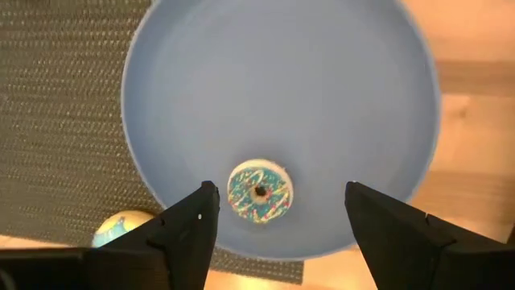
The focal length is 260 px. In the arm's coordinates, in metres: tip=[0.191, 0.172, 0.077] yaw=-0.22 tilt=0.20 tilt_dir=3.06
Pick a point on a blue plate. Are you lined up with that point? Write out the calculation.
Blue plate: at (323, 89)
Where the gripper would land: (296, 132)
Error right in the picture: about 0.015 m
Error up in the picture: about 0.030 m
Picture right, in the arm's axes = (cos(yaw), sin(yaw)) = (cos(-0.22), sin(-0.22)) = (0.976, -0.218)
Picture up, in the arm's axes = (-sin(yaw), cos(yaw)) = (0.218, 0.976)
Move = error right * picture right + error up * picture up = 0.015 * (0.976, -0.218) + 0.030 * (0.218, 0.976) = (0.021, 0.026) m
Goal = tip + move = (0.191, 0.172) + (0.021, 0.026) = (0.212, 0.198) m
Distance to move = sqrt(0.021^2 + 0.026^2) = 0.033 m
Lined up (within 0.02 m)? 0.033 >= 0.02, so no
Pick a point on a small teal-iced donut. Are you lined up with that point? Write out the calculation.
Small teal-iced donut: at (259, 192)
Where the gripper would land: (296, 132)
Error right in the picture: about -0.024 m
Error up in the picture: about -0.046 m
Picture right, in the arm's axes = (cos(yaw), sin(yaw)) = (cos(-0.22), sin(-0.22)) = (0.976, -0.218)
Picture up, in the arm's axes = (-sin(yaw), cos(yaw)) = (0.218, 0.976)
Move = error right * picture right + error up * picture up = -0.024 * (0.976, -0.218) + (-0.046) * (0.218, 0.976) = (-0.033, -0.040) m
Goal = tip + move = (0.191, 0.172) + (-0.033, -0.040) = (0.158, 0.132) m
Distance to move = sqrt((-0.033)^2 + (-0.040)^2) = 0.052 m
Lined up (within 0.02 m)? 0.052 >= 0.02, so no
